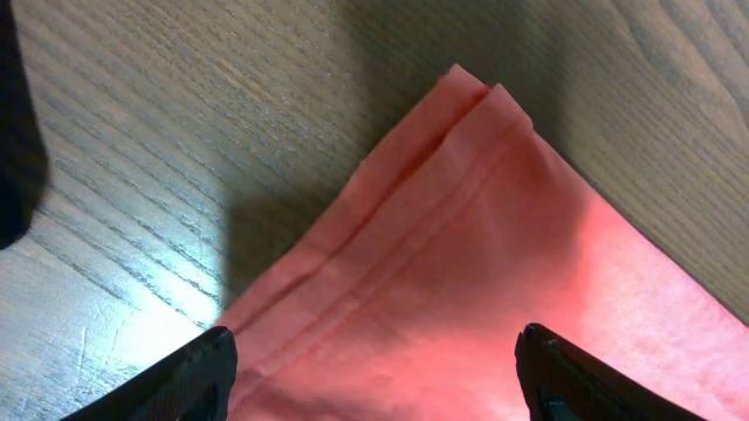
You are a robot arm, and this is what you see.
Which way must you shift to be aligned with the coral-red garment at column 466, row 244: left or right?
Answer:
Confirmed: right.
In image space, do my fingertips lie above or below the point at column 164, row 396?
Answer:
The fingertips appear above the point at column 164, row 396 in the photo.
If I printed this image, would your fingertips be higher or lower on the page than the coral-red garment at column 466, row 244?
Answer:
In the image, the fingertips appear lower than the coral-red garment at column 466, row 244.
